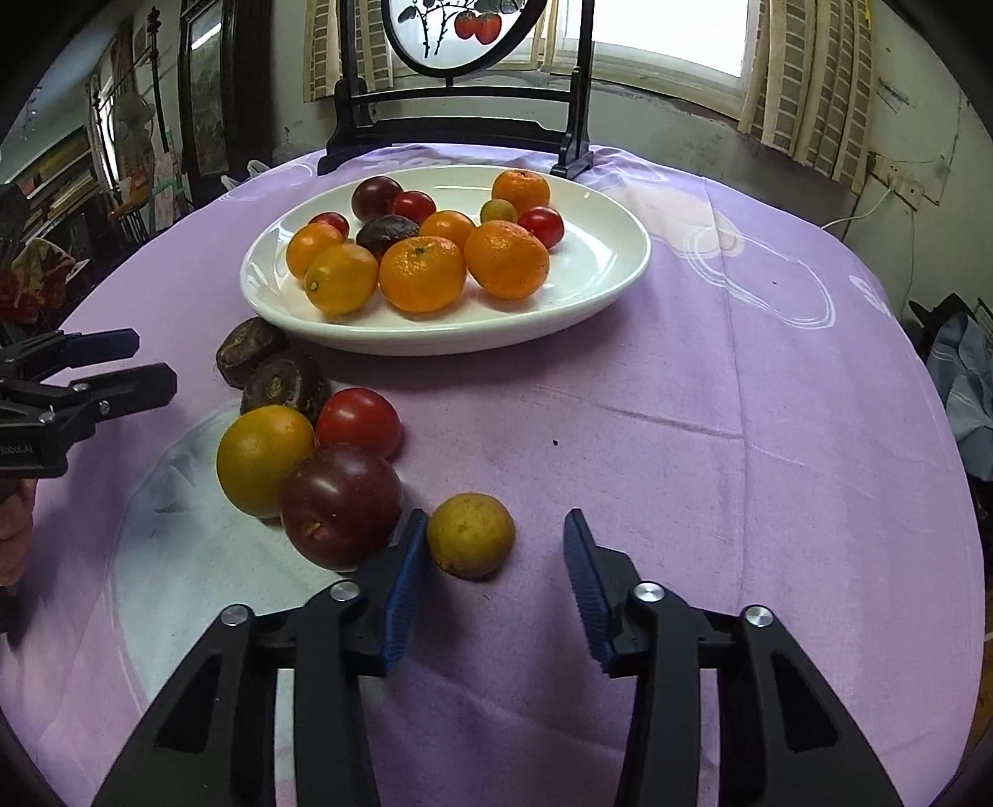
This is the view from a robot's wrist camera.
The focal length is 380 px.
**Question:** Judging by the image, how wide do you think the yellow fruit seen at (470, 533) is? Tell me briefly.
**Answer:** About 26 mm.

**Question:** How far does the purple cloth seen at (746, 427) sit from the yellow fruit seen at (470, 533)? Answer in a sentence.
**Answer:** The distance is about 139 mm.

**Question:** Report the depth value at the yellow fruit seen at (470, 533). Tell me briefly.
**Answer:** Roughly 101 mm from the viewpoint.

